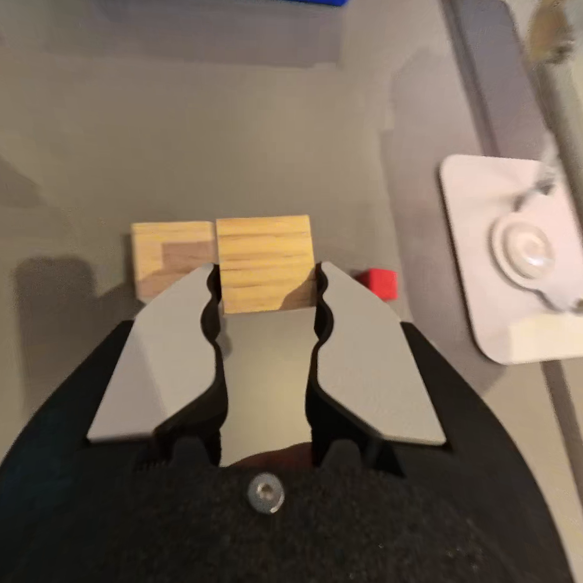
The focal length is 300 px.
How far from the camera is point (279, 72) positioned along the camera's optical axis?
30.4 centimetres

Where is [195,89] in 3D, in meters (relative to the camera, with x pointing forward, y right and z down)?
(0.273, -0.094, -0.193)

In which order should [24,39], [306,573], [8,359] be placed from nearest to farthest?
[306,573] < [8,359] < [24,39]

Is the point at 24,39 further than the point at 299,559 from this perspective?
Yes

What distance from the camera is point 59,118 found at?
23.1cm

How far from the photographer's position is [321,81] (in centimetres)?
31.7

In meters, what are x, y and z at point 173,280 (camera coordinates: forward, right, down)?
(0.188, -0.079, -0.008)

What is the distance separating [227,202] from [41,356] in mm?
186

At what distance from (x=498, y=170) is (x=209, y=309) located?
40.0cm

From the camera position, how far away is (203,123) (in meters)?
0.269

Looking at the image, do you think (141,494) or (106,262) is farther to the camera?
(106,262)

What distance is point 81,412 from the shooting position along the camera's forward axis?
62 millimetres

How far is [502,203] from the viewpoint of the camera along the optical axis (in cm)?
35.0

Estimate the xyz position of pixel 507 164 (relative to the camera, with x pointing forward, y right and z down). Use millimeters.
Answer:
(365, 248, -149)

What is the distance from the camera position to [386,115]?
13.14 inches

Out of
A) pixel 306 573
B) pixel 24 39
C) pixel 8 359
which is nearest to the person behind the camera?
pixel 306 573

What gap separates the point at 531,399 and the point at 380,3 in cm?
47.9

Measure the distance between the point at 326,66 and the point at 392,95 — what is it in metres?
0.082

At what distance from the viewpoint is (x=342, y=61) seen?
1.088 ft

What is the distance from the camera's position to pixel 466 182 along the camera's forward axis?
1.119 ft

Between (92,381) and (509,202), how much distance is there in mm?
426

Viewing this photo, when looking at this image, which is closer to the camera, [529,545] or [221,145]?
[529,545]

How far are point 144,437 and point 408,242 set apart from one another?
30.1cm
